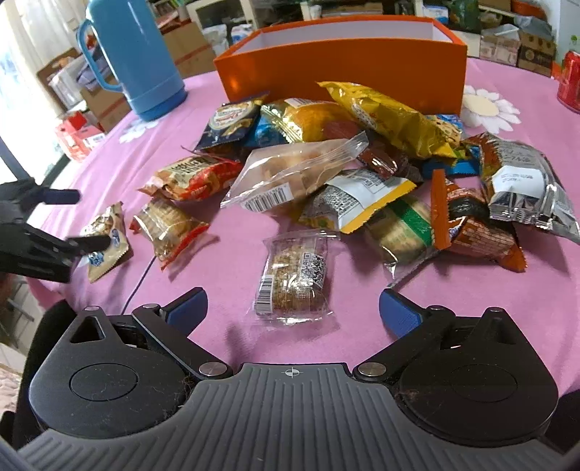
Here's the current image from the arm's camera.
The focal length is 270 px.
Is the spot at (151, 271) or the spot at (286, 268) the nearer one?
The spot at (286, 268).
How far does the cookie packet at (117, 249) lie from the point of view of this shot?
230 millimeters.
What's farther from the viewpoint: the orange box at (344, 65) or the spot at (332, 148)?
The orange box at (344, 65).
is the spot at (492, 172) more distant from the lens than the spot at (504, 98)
No.
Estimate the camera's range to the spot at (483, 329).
65 millimeters.
